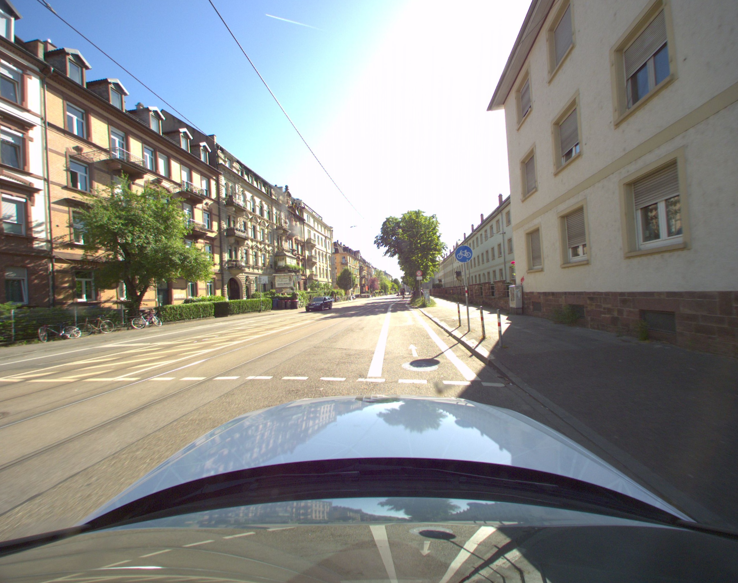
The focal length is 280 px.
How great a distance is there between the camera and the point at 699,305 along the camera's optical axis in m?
4.75

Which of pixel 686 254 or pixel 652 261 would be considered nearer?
pixel 686 254

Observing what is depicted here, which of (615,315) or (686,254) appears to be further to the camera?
(615,315)

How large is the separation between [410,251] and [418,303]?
6377 mm

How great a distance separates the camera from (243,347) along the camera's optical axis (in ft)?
29.5

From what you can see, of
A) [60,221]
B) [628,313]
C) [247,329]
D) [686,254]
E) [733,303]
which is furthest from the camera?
[60,221]

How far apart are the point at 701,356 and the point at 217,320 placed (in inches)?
914

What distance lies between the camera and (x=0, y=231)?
47.2ft

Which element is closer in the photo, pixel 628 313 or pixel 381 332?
pixel 628 313

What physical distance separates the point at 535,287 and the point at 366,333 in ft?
22.9

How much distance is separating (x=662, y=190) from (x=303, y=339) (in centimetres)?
1009

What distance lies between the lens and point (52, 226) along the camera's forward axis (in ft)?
54.5

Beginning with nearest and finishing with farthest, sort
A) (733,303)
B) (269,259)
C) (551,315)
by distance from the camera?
1. (733,303)
2. (551,315)
3. (269,259)

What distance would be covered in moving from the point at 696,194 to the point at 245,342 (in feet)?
38.8

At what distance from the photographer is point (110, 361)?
7.89 m

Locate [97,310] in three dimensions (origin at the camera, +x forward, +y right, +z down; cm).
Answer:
(1597, -1600, 118)

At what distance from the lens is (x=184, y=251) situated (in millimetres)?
17650

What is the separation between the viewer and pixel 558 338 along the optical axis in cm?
692

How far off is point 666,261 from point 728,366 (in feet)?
7.05

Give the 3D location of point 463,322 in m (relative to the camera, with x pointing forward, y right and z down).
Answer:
(11.68, 3.80, 1.38)

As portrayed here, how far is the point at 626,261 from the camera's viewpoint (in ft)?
20.8

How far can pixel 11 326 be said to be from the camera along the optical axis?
38.2 ft

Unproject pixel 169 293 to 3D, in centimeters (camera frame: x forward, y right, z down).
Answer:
(2448, -1816, 29)
